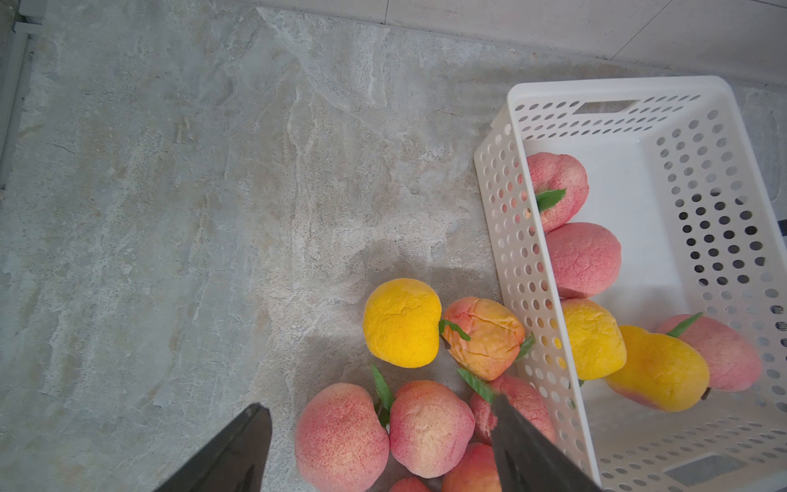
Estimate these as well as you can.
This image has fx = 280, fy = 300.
To tow the white perforated basket at column 678, row 197 further from the centre of the photo, which side of it should the rope be tied to, right or left? -> right
A tool is carried from the orange peach at column 526, row 400 straight over to the pink peach at column 340, row 433. Does it head right or left in the picture? -> left
If you cut out the orange-yellow peach at column 485, row 318 and the pink peach at column 340, row 433 and pasted them in a row reversing their left-to-right order, which would be leftmost, the pink peach at column 340, row 433 or the orange-yellow peach at column 485, row 318? -> the orange-yellow peach
If this image were rotated 180 degrees, which side of the gripper would the orange-yellow peach at column 485, row 318 be on, right or left? -> left
Ranking the objects by how close they appear to the image's bottom edge, closest first, does the orange-yellow peach at column 485, row 318 rank above the pink peach at column 340, row 433? -> no
